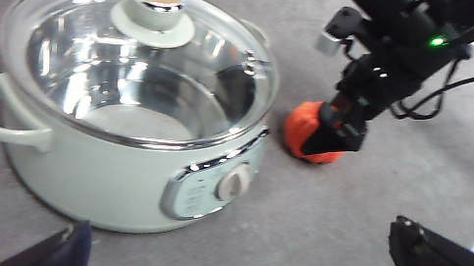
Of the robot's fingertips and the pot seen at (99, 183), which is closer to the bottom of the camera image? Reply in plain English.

The robot's fingertips are closer to the bottom edge than the pot seen at (99, 183).

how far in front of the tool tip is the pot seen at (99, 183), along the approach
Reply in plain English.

212 millimeters in the pointing direction.

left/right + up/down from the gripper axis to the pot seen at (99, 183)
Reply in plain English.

It's 116 millimeters left and 85 millimeters down in the gripper's frame.

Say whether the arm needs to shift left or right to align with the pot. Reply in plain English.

Easy: left.

